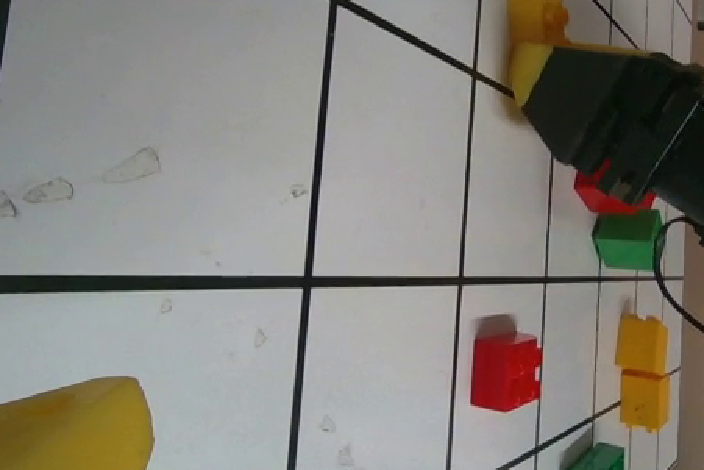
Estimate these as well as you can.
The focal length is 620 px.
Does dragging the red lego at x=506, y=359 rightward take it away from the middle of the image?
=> Yes.
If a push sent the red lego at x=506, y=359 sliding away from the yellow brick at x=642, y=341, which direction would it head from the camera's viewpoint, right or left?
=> Left.
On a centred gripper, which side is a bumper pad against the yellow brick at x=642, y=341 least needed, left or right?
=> Left.
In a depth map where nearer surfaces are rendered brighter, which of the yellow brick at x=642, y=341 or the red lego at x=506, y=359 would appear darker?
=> The yellow brick.
